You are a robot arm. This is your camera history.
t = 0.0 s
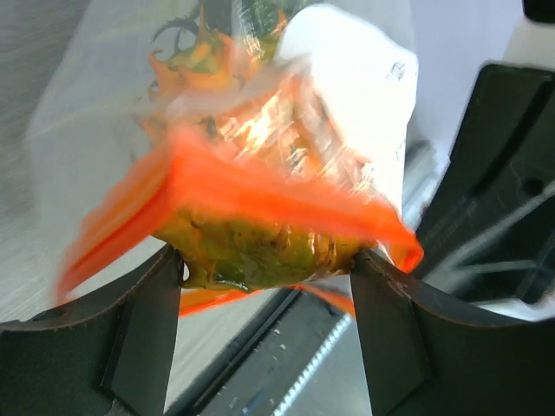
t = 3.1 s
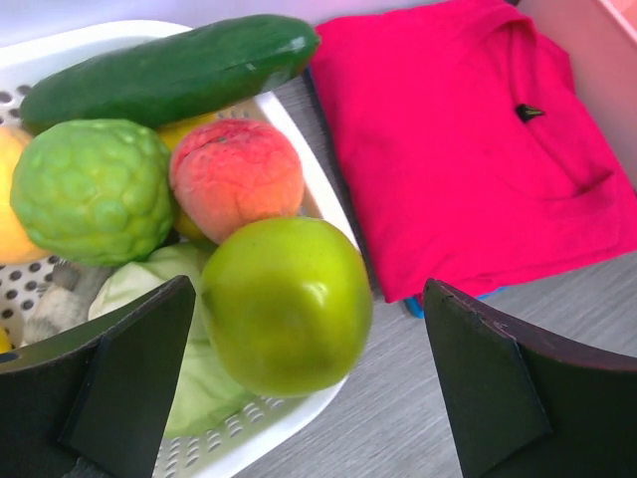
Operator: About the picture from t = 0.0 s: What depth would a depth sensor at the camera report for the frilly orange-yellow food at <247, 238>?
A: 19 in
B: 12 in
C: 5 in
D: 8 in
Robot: C
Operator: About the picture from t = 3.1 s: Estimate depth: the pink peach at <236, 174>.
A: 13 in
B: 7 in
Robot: B
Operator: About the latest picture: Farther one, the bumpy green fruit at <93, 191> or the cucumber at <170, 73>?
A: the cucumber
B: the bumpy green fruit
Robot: A
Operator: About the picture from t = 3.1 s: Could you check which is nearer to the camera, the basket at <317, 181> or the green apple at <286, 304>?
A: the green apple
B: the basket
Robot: A
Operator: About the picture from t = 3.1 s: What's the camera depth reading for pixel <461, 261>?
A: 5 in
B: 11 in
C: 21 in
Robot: B
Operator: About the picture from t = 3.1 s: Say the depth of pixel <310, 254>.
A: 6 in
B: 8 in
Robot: A
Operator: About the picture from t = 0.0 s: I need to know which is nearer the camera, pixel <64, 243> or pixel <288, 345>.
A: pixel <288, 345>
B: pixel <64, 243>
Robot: B
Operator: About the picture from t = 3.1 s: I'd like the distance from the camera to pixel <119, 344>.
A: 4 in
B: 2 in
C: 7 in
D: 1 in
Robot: A
